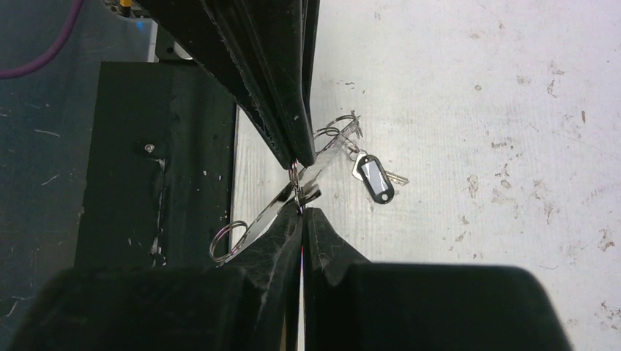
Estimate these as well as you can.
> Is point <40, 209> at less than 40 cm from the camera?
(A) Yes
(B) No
(A)
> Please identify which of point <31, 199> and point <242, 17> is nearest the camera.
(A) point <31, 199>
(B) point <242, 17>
(B)
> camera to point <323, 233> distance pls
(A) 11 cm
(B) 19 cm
(A)
